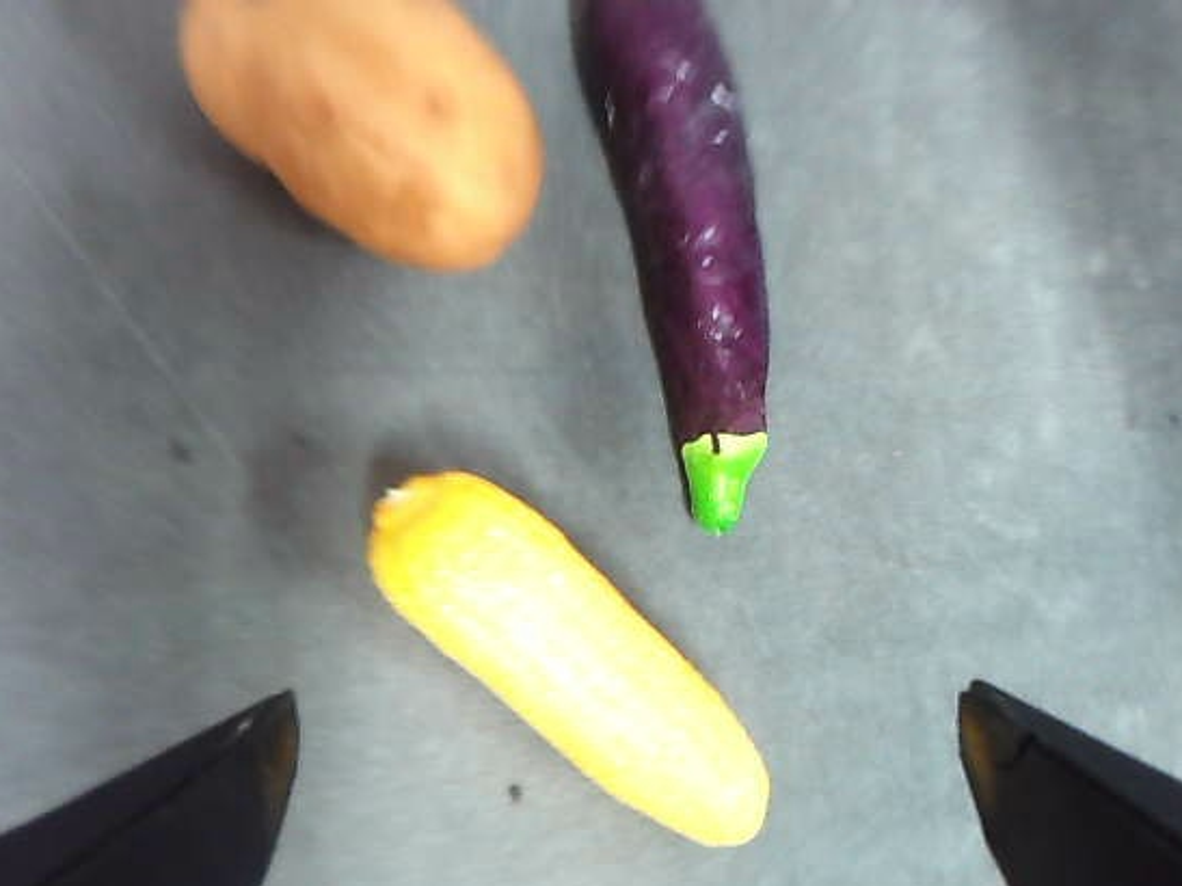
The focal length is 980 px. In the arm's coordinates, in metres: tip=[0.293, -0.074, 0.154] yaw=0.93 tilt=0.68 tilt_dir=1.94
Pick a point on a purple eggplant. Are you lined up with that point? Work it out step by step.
Purple eggplant: pixel (651, 63)
Going straight down, the gripper lands at: (424, 723)
Offset right in the picture: about 0.051 m
Offset up in the picture: about 0.184 m
Picture right, in the arm's axes = (cos(yaw), sin(yaw)) = (cos(0.93), sin(0.93)) = (0.598, 0.802)
Picture up, in the arm's axes = (-sin(yaw), cos(yaw)) = (-0.802, 0.598)
Move = offset right * picture right + offset up * picture up = 0.051 * (0.598, 0.802) + 0.184 * (-0.802, 0.598) = (-0.117, 0.151) m
New position = tip + move = (0.293, -0.074) + (-0.117, 0.151) = (0.176, 0.077) m
Length of the move = sqrt((-0.117)^2 + 0.151^2) = 0.191 m
Lined up (within 0.02 m)? 0.191 >= 0.02, so no
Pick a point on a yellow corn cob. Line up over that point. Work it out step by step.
Yellow corn cob: pixel (474, 567)
Going straight down, the gripper lands at: (424, 723)
Offset right in the picture: about 0.002 m
Offset up in the picture: about 0.035 m
Picture right, in the arm's axes = (cos(yaw), sin(yaw)) = (cos(0.93), sin(0.93)) = (0.598, 0.802)
Picture up, in the arm's axes = (-sin(yaw), cos(yaw)) = (-0.802, 0.598)
Move = offset right * picture right + offset up * picture up = 0.002 * (0.598, 0.802) + 0.035 * (-0.802, 0.598) = (-0.027, 0.023) m
New position = tip + move = (0.293, -0.074) + (-0.027, 0.023) = (0.266, -0.051) m
Length of the move = sqrt((-0.027)^2 + 0.023^2) = 0.035 m
Lined up before moving (within 0.02 m)? 0.035 >= 0.02, so no
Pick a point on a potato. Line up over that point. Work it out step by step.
Potato: pixel (383, 109)
Going straight down, the gripper lands at: (424, 723)
Offset right in the picture: about -0.026 m
Offset up in the picture: about 0.138 m
Picture right, in the arm's axes = (cos(yaw), sin(yaw)) = (cos(0.93), sin(0.93)) = (0.598, 0.802)
Picture up, in the arm's axes = (-sin(yaw), cos(yaw)) = (-0.802, 0.598)
Move = offset right * picture right + offset up * picture up = -0.026 * (0.598, 0.802) + 0.138 * (-0.802, 0.598) = (-0.126, 0.062) m
New position = tip + move = (0.293, -0.074) + (-0.126, 0.062) = (0.167, -0.012) m
Length of the move = sqrt((-0.126)^2 + 0.062^2) = 0.140 m
Lined up before moving (within 0.02 m)? 0.140 >= 0.02, so no
